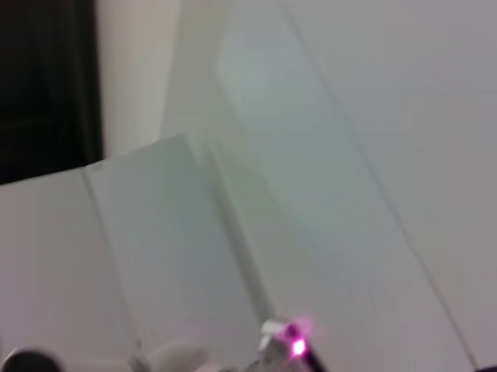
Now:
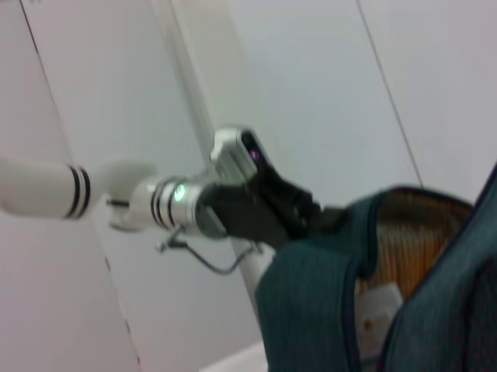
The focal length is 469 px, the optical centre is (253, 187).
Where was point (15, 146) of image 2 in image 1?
[82, 296]
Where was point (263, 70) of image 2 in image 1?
[306, 224]
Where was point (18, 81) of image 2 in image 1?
[88, 236]
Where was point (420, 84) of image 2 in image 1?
[453, 252]
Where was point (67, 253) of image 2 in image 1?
out of view
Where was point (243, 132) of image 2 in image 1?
[287, 326]
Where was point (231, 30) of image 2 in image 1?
[275, 187]
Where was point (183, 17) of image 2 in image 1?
[233, 172]
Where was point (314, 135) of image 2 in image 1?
[360, 287]
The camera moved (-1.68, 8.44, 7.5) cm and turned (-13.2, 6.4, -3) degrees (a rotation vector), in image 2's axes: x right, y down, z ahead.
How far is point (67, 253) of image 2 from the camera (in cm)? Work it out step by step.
In image 1: out of view, so can't triangulate
Depth ≈ 147.9 cm
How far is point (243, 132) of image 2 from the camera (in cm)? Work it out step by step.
In image 1: (287, 326)
Lens distortion: small
Without the rotation = (287, 326) rotated by (13.2, -6.4, 3) degrees = (230, 214)
Parallax in y = 214 - 132 = 82 px
Pixels from centre = 214 - 187 = 27 px
Depth = (focal length × move down - pixels from centre × move ahead) / parallax = (469 × 8.44 - 27 × 7.5) / 82 = (3958.36 - 202.5) / 82 = 3755.86 / 82 = 45.8 cm
